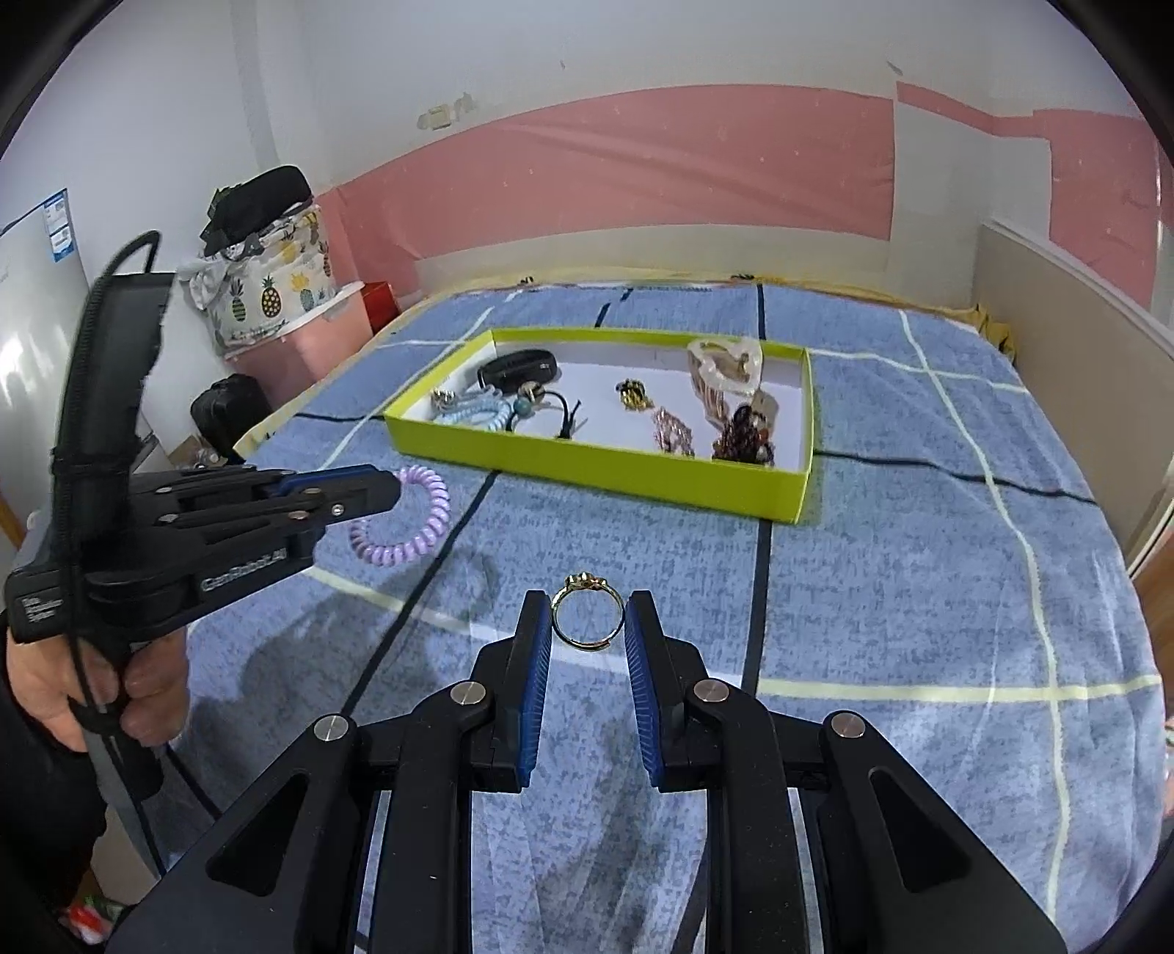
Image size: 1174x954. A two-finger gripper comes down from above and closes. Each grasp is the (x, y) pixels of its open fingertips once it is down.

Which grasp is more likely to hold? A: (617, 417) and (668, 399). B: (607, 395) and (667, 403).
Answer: B

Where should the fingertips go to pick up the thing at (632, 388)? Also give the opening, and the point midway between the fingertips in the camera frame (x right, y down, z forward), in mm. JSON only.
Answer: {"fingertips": [[610, 408], [657, 392]], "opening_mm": 38, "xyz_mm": [36, -66, 315]}

